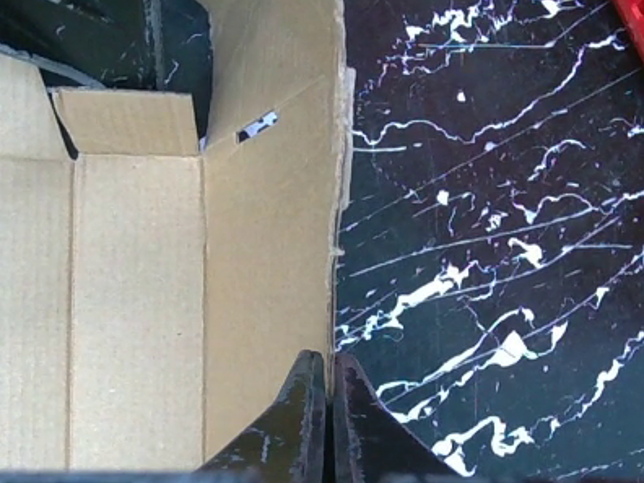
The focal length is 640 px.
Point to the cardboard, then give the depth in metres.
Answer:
(8, 332), 0.224 metres

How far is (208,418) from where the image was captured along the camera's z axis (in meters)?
0.24

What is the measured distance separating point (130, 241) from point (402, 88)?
0.14 m

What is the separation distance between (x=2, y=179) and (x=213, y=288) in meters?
0.08

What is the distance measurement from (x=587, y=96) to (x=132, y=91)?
0.23 metres

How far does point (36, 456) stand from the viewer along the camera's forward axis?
0.22 metres

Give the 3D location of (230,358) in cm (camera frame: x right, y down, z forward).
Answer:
(-3.2, 4.1, 22.0)

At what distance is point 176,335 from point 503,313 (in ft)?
0.50

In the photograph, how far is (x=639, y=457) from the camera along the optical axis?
32.3cm

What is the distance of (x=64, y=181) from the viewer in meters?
0.23

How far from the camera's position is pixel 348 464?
0.268 ft

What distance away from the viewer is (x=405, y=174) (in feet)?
0.94

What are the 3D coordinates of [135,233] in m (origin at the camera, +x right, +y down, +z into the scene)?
(-0.069, -0.003, 0.239)

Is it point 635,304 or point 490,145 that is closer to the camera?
point 490,145

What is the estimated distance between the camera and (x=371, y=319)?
277 mm

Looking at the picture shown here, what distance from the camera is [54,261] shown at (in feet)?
0.75

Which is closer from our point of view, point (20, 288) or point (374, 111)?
point (20, 288)

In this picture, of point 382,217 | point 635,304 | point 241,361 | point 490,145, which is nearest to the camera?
point 241,361
